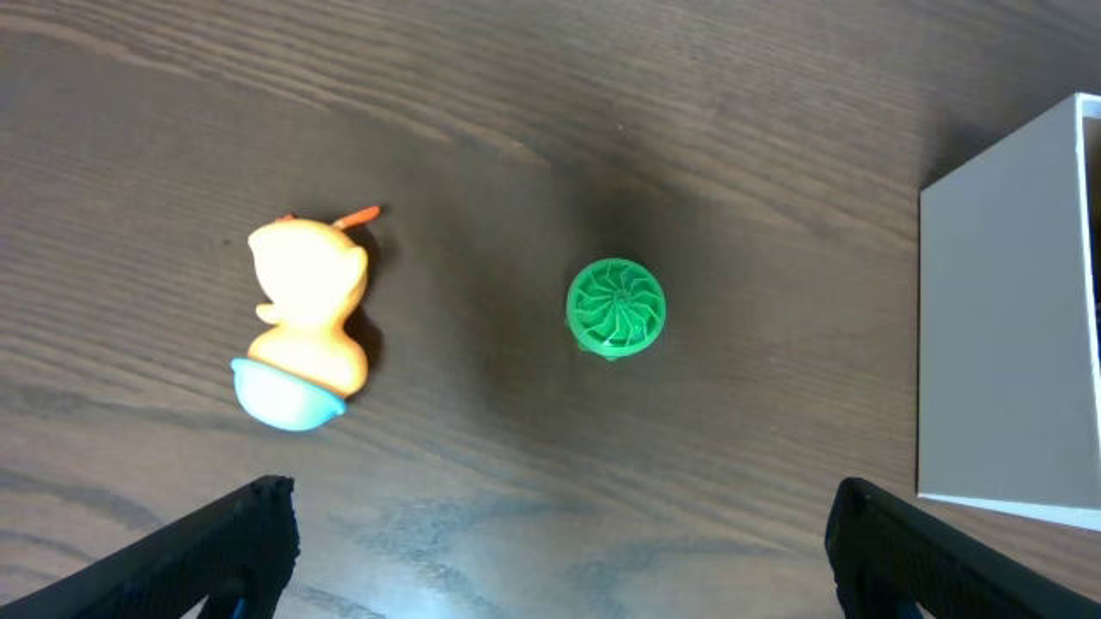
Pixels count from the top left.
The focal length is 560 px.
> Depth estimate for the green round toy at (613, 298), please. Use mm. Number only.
286
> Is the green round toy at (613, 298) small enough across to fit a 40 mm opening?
No
